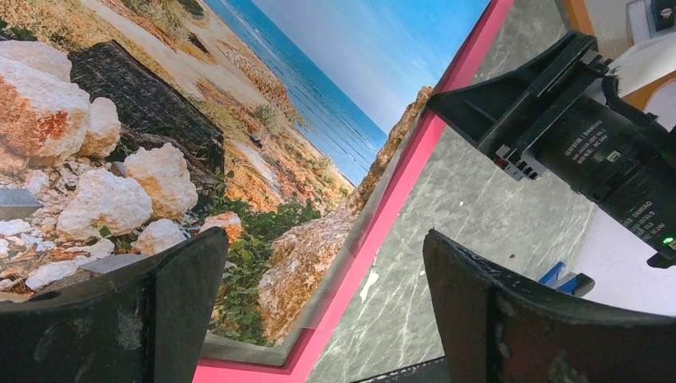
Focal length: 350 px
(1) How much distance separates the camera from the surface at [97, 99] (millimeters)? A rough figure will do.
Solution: 172 mm
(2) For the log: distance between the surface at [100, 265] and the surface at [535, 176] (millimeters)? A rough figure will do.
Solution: 324 mm
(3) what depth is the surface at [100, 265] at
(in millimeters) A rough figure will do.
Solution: 192 mm
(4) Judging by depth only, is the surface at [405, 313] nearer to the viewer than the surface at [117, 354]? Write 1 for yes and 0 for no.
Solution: 0
